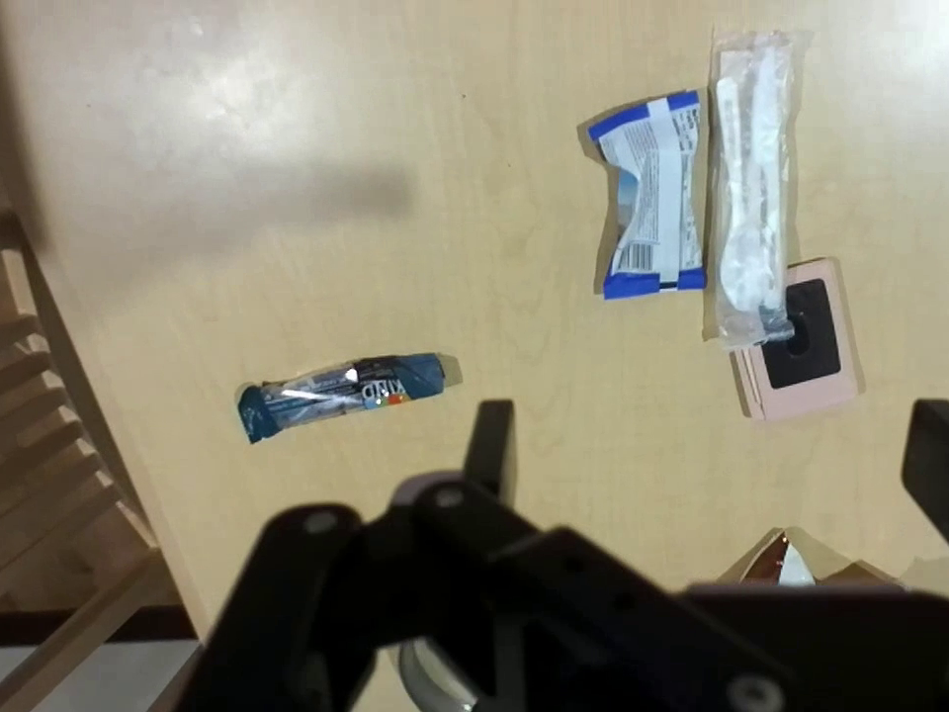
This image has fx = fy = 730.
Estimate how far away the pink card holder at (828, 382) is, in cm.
50.3
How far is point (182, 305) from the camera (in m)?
0.556
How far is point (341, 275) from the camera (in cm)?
53.5
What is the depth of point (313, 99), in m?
0.483
